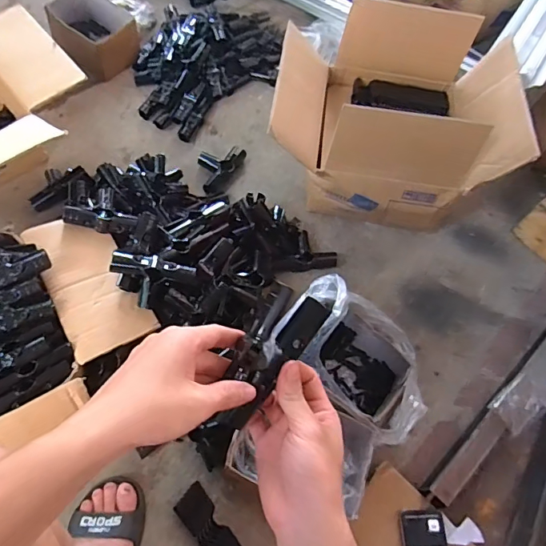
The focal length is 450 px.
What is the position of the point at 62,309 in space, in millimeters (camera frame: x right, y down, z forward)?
(-333, 58, 679)

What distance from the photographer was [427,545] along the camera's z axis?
0.73 meters

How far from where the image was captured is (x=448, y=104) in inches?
43.53

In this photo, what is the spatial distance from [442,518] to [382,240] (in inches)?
22.55

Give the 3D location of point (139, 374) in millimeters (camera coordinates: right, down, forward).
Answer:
(-96, 73, 313)

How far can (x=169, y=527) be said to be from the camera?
676 mm

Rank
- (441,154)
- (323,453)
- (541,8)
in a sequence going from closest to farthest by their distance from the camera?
(323,453) < (441,154) < (541,8)

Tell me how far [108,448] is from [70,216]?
0.56 meters

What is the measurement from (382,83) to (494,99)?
0.27m

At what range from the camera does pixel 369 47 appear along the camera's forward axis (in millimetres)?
1058

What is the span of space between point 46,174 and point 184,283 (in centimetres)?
47.4

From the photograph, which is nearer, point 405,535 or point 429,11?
point 405,535

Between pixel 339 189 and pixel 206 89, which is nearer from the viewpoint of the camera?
pixel 339 189

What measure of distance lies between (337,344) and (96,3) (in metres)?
1.03

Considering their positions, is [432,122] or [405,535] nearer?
[405,535]

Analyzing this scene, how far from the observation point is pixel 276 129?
2.834 ft

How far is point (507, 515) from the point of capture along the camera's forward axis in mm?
776

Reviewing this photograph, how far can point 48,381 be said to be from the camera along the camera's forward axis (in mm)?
630

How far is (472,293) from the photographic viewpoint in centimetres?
101.7

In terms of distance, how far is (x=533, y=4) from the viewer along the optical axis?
1.20 meters

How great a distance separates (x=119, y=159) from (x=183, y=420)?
2.731 ft

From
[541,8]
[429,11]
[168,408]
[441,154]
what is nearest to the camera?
[168,408]

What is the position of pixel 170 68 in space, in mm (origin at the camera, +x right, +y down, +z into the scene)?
(-254, -498, 1108)
